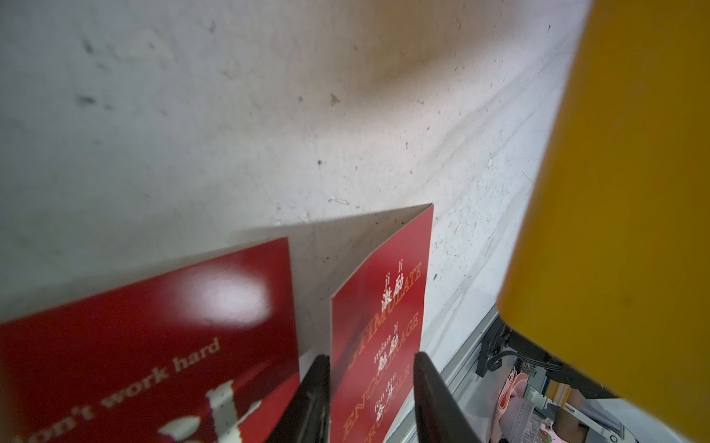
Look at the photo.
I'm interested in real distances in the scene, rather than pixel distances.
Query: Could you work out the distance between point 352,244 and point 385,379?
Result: 8.4 cm
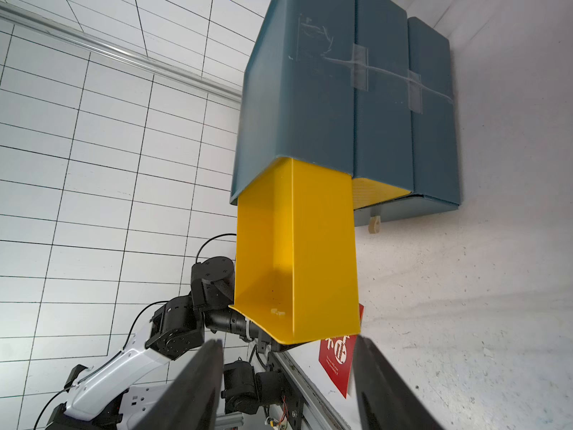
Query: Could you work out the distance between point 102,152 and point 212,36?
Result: 44.4 cm
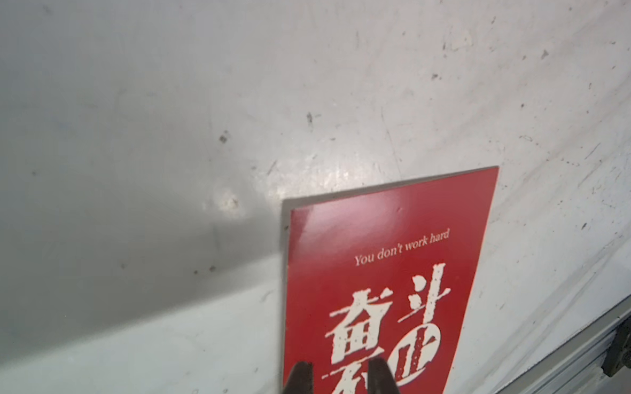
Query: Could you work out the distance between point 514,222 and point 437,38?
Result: 11.0 cm
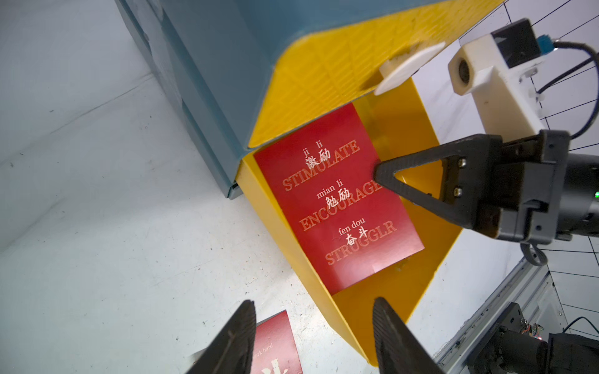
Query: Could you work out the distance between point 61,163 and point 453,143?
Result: 33.2 cm
